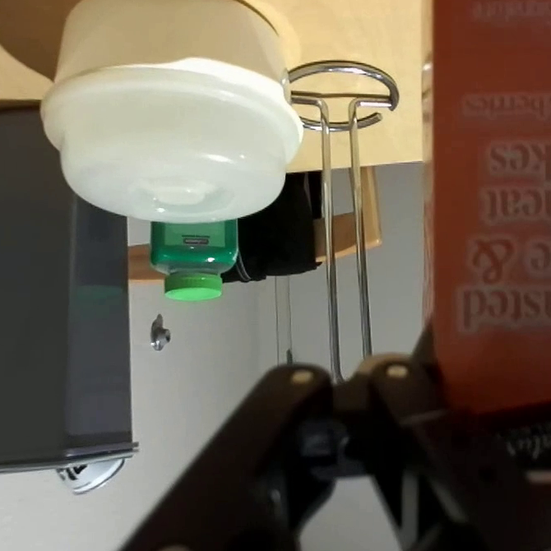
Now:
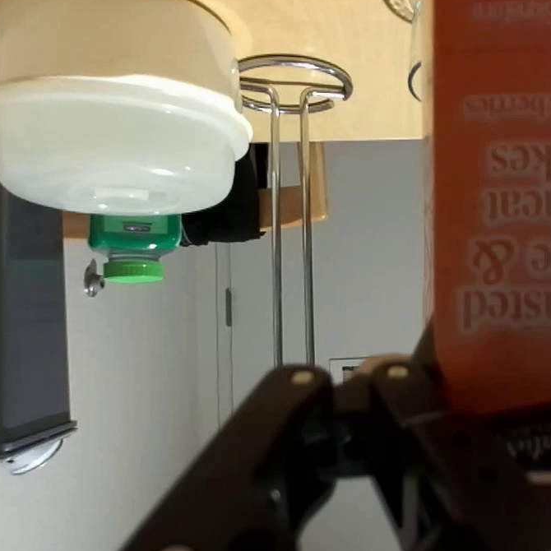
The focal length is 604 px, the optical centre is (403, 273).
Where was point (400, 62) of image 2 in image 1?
hidden
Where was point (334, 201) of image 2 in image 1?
[389, 259]
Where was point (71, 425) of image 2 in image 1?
[133, 446]
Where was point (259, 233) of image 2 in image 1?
[315, 263]
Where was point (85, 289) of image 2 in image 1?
[152, 342]
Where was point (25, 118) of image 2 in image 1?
[89, 111]
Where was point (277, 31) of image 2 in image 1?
[323, 33]
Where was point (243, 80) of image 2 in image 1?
[293, 93]
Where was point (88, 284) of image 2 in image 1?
[154, 337]
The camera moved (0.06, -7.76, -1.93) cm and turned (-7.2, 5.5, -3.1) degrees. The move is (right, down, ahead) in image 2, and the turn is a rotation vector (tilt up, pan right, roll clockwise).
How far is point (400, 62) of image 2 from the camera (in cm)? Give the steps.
Match in image 1: hidden, so can't triangulate
Estimated depth ≈ 59.8 cm
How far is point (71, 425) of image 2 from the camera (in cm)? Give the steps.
Match in image 1: (133, 446)
Lens distortion: small
With the camera's turn undone = (133, 446) rotated by (7.2, -5.5, 3.1) degrees = (61, 356)
Shift in y = 356 - 425 = -69 px
Pixels from centre = 356 - 273 = 83 px
Depth = (focal length · move down - pixels from centre · move ahead) / shift = (604 · (-7.76) - 83 · (-1.93)) / (-69) = (-4687.04 - (-160.19)) / (-69) = -4526.85 / (-69) = 65.6 cm
